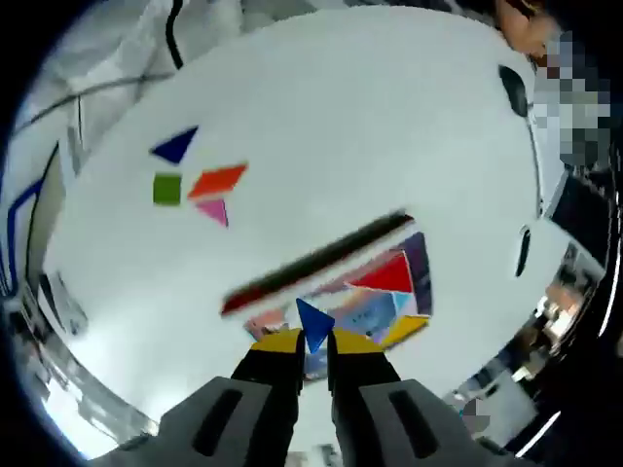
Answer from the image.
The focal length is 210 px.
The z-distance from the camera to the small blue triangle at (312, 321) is 11.5 centimetres.
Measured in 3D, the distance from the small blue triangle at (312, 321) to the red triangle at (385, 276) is 10.4 centimetres.
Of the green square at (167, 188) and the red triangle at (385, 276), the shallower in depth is the green square.
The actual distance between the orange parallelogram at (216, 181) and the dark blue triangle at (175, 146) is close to 5.4 centimetres.
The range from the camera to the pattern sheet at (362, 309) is 19.9 centimetres.
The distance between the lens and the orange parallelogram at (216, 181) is 15.5 centimetres.
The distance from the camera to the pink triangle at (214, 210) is 16.2 centimetres.
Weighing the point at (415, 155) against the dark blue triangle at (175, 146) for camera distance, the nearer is the dark blue triangle at (175, 146).
